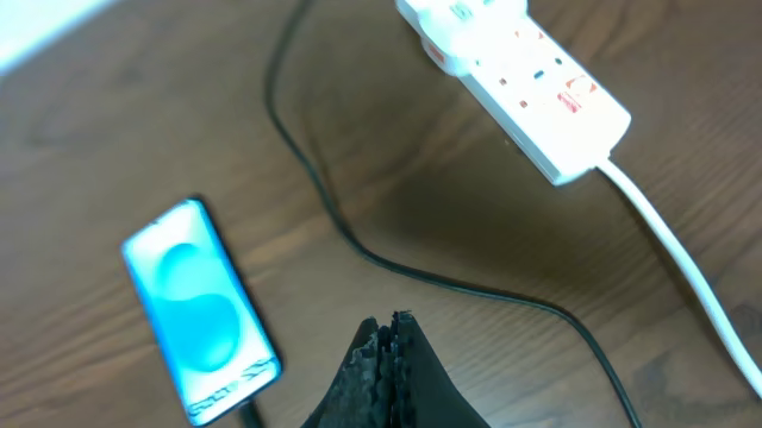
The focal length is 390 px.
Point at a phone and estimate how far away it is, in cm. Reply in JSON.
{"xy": [220, 357], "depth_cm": 26.7}
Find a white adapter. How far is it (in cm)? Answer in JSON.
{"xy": [551, 106], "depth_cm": 25.4}
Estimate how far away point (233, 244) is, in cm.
29.6
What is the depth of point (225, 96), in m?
0.333
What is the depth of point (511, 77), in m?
0.265
